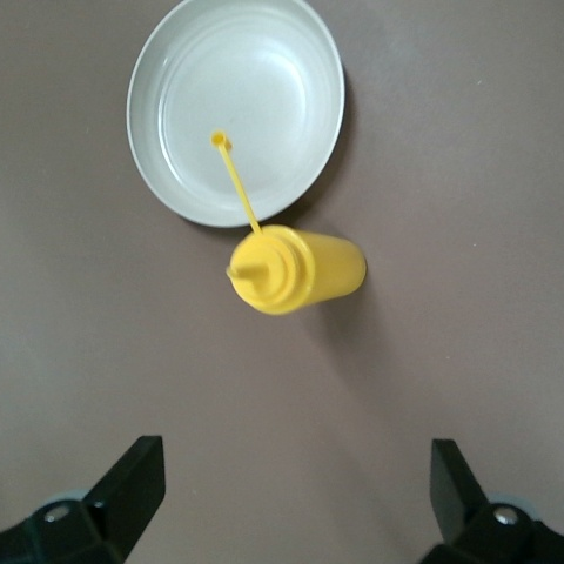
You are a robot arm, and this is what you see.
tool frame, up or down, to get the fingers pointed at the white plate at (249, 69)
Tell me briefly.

Move the gripper up.

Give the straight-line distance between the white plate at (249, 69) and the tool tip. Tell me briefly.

33.7 centimeters away.

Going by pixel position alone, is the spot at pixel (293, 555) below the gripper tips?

Yes.

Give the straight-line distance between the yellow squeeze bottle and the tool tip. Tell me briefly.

9.4 centimeters away.

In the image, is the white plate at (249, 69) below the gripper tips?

No.

